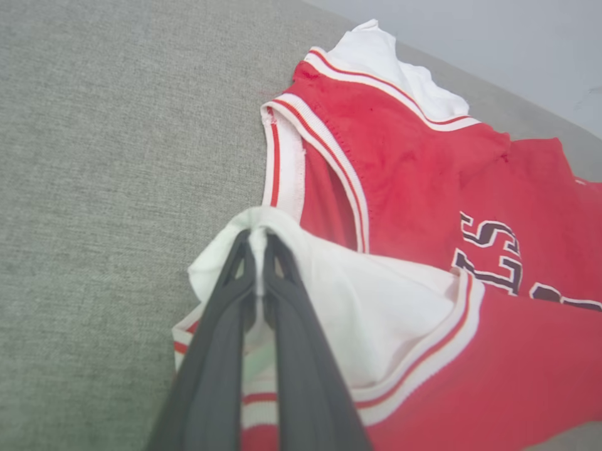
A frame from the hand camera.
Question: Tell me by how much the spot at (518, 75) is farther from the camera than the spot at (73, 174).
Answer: 489 mm

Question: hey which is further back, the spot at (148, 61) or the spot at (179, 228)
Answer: the spot at (148, 61)

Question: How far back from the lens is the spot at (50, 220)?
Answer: 121 mm

